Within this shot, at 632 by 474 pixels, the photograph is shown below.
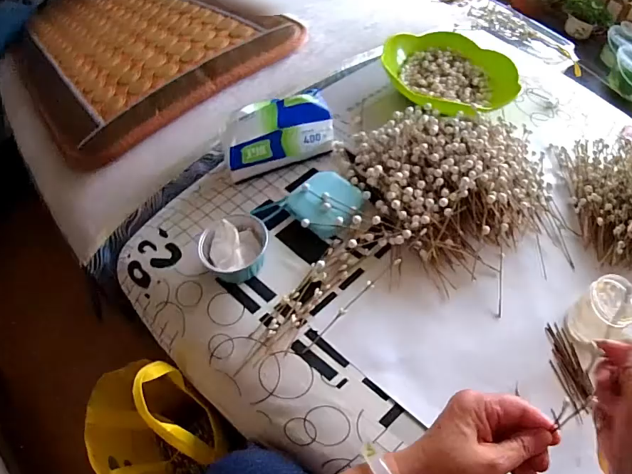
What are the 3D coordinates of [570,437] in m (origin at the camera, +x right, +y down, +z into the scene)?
(0.267, 0.215, 0.375)

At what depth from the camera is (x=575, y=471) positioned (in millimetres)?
349

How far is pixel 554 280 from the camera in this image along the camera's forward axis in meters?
0.481

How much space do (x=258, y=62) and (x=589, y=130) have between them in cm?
60.8

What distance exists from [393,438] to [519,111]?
59.2cm

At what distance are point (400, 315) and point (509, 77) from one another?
47.6 centimetres

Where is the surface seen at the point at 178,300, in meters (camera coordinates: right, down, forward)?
(-0.167, 0.069, 0.502)

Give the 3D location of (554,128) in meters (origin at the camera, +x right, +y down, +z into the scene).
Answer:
(0.401, -0.204, 0.668)

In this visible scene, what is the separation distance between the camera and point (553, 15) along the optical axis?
6.062 feet

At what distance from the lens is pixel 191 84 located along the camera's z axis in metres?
0.689

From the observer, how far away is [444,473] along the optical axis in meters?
0.248

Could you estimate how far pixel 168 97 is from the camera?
26.46 inches

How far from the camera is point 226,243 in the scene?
50.3 cm

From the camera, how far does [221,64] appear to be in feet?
2.367

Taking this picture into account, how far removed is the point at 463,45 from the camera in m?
0.732
